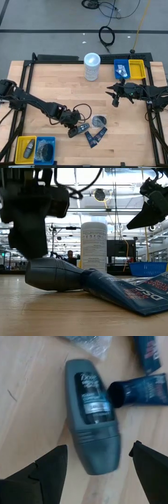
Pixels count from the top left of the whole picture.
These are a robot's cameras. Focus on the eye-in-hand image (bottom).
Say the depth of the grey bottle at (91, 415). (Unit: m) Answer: about 0.121 meters
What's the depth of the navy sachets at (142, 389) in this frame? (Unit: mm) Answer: about 170 millimeters
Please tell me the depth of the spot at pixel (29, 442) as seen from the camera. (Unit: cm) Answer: about 13.4 centimeters
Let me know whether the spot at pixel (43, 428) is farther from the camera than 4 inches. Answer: yes
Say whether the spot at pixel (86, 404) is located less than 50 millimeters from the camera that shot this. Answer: no
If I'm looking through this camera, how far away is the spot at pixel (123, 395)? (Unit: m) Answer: about 0.160 meters
